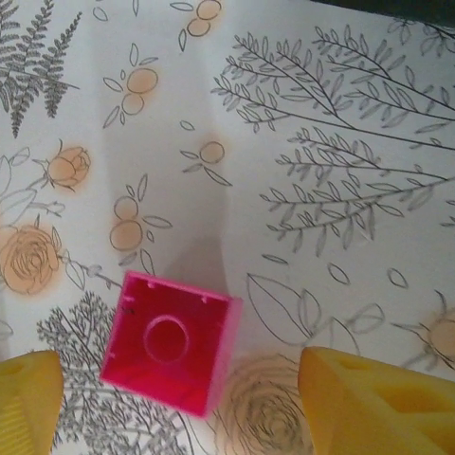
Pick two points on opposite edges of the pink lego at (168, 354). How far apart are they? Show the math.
Real size ≈ 3.1 cm
Edges: (156, 400), (186, 286)
Apparent size = √((186 − 156)² + (400 − 286)²) = 118 px
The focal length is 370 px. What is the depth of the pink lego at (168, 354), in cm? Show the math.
Distance from the camera = focal length × real size ÷ apparent size = 370 × 3.1 ÷ 118 = 9.7 cm
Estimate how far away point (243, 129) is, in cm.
12.8
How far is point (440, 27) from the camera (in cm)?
11.4
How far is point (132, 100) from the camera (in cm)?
14.4
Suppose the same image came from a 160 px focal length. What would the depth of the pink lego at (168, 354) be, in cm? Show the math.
Distance from the camera = focal length × real size ÷ apparent size = 160 × 3.1 ÷ 118 = 4.2 cm
